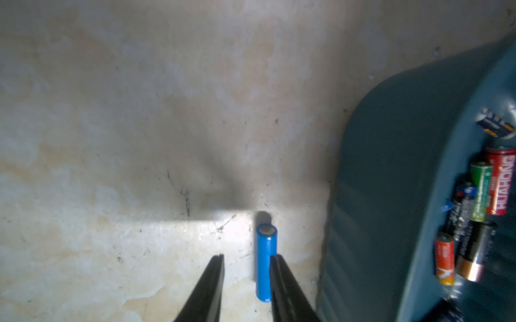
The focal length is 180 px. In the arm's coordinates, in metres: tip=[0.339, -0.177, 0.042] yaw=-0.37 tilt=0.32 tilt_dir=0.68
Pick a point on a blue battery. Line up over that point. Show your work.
Blue battery: pixel (263, 262)
Spot straight below the gripper: (246, 232)
Gap right in the image ≈ 0.010 m
Gap up in the image ≈ -0.013 m
Image right, in the arm's axes = (cos(yaw), sin(yaw)) = (cos(-0.37), sin(-0.37)) = (0.932, -0.362)
Image up, in the arm's axes = (-sin(yaw), cos(yaw)) = (0.362, 0.932)
Move = gap right × image right + gap up × image up = 0.010 × (0.932, -0.362) + (-0.013) × (0.362, 0.932) = (0.005, -0.016) m
Goal = tip + move = (0.339, -0.177) + (0.005, -0.016) = (0.344, -0.193) m
Distance to move = √(0.005² + (-0.016)²) = 0.017 m
Lined up already (within 0.02 m)? 0.017 < 0.02, so yes
